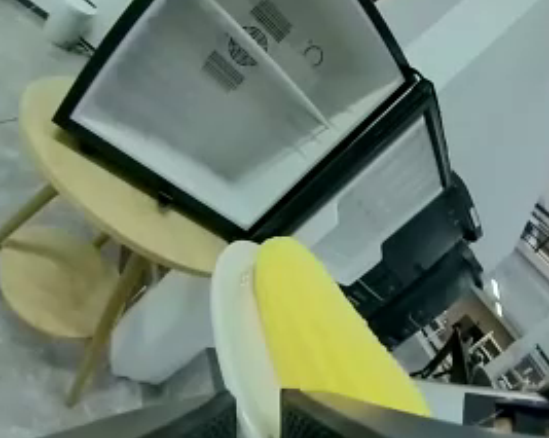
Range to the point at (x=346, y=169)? 0.56 meters.
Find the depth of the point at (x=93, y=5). 2.65 meters.
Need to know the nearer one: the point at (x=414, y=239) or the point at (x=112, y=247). The point at (x=414, y=239).
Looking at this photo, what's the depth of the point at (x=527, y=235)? 5.06 meters.
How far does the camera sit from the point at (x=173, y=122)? 0.65 meters.
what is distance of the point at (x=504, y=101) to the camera 0.76 meters.
